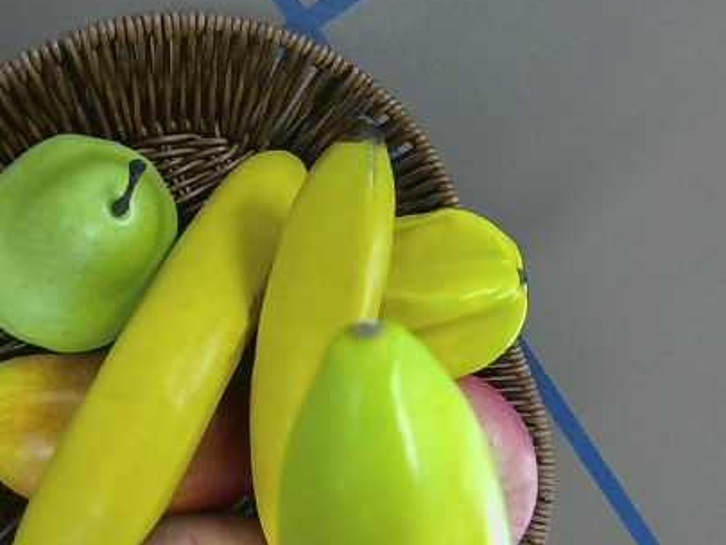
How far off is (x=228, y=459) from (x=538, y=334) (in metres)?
0.18

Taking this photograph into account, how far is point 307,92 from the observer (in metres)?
0.33

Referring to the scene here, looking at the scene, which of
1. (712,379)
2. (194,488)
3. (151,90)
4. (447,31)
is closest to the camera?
(194,488)

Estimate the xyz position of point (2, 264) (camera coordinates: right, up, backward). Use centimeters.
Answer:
(-11.7, 0.3, -26.6)

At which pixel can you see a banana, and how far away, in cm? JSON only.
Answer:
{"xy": [400, 519], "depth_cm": 11.2}

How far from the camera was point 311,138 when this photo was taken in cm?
34.3

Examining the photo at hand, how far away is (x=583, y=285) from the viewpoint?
1.367 ft

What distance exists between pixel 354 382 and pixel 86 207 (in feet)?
0.52

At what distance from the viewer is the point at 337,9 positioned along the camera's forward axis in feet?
1.19

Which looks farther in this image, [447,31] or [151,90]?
[447,31]

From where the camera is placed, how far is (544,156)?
403 millimetres

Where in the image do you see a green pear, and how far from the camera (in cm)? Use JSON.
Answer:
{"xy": [58, 241], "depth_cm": 25.3}

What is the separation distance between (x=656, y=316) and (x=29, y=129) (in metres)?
0.31

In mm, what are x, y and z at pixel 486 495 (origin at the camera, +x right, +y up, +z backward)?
(18, -32, -121)

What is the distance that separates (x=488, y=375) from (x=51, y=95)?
208 millimetres

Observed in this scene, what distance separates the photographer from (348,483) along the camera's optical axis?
0.372 feet

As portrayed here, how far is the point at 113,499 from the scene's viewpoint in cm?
24.8

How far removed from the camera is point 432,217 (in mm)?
306

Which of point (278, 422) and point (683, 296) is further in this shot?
point (683, 296)
